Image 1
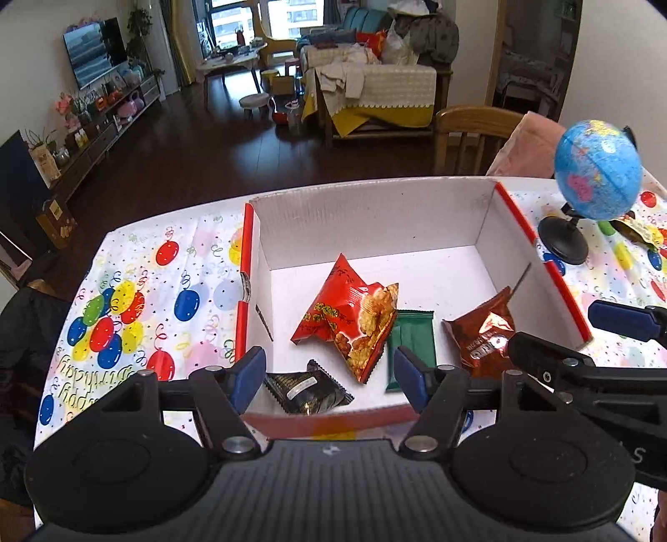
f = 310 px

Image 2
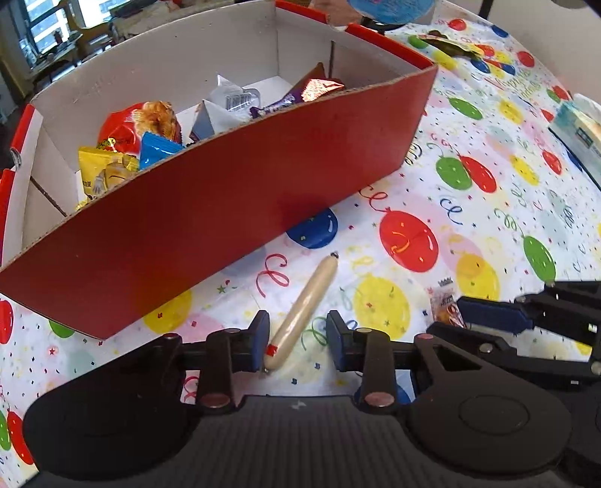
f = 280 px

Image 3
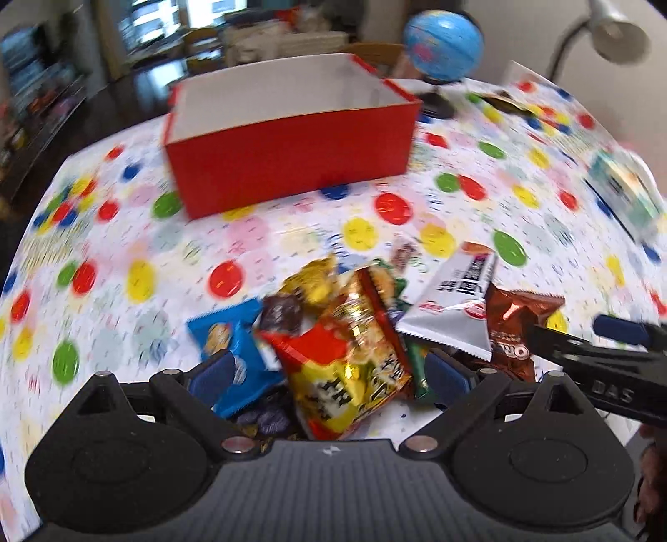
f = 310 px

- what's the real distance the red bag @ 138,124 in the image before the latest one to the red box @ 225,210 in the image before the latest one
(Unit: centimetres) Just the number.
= 12.2
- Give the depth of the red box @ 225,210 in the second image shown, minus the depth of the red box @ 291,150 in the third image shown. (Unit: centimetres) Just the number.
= -16.7
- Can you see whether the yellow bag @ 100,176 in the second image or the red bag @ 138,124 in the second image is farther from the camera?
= red bag
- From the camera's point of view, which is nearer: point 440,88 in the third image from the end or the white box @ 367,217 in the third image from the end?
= white box @ 367,217 in the third image from the end
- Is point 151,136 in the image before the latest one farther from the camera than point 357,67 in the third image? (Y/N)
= N
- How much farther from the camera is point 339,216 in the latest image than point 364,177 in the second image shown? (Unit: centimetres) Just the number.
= 13.6
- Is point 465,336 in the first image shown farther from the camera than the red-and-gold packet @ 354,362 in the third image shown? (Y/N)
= Y
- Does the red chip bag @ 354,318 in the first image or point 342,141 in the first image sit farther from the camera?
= point 342,141 in the first image
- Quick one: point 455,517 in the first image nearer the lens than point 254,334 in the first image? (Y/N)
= Y
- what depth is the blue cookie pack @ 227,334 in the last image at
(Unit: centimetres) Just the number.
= 21.6
